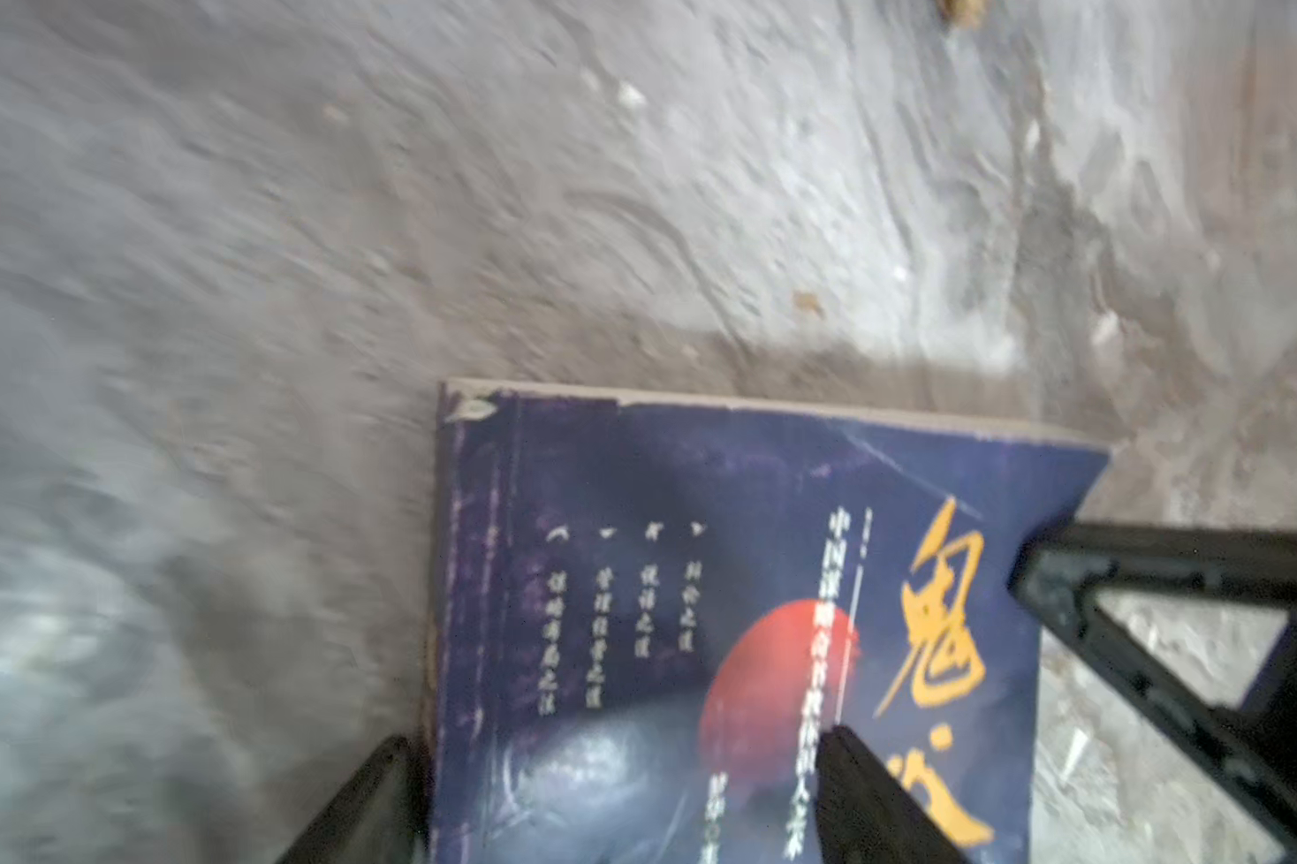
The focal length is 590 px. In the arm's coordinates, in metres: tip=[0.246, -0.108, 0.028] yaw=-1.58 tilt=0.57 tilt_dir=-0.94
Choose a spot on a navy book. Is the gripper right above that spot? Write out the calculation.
Navy book: pixel (724, 578)
Where the gripper would land: (619, 755)
Offset right in the picture ≈ 0.019 m
Offset up in the picture ≈ 0.025 m
Picture right, in the arm's axes = (cos(yaw), sin(yaw)) = (cos(-1.58), sin(-1.58)) = (-0.009, -1.000)
Picture up, in the arm's axes = (-sin(yaw), cos(yaw)) = (1.000, -0.009)
Move = offset right × picture right + offset up × picture up = 0.019 × (-0.009, -1.000) + 0.025 × (1.000, -0.009) = (0.025, -0.019) m
Goal = tip + move = (0.246, -0.108) + (0.025, -0.019) = (0.271, -0.127) m
Distance to move = √(0.025² + (-0.019)²) = 0.031 m
Lined up (within 0.02 m)? 0.031 ≥ 0.02, so no
